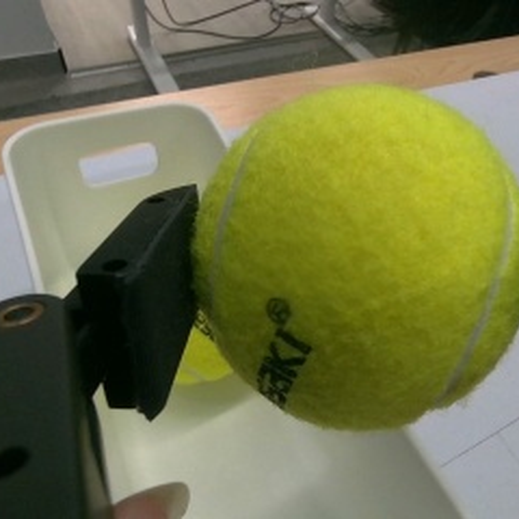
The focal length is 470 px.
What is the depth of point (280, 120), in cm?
7.1
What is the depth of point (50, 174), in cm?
24.6
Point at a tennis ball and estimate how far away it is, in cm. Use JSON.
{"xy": [362, 243], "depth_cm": 6.1}
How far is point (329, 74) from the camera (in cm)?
51.8
